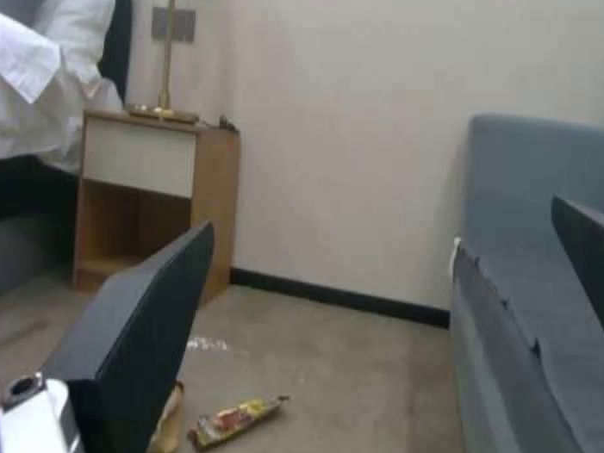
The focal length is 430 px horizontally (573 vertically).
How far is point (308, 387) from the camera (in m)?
1.030
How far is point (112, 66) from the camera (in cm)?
158.6
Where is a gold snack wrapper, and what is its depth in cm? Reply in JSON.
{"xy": [220, 427], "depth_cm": 81.8}
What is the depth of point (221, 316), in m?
1.326
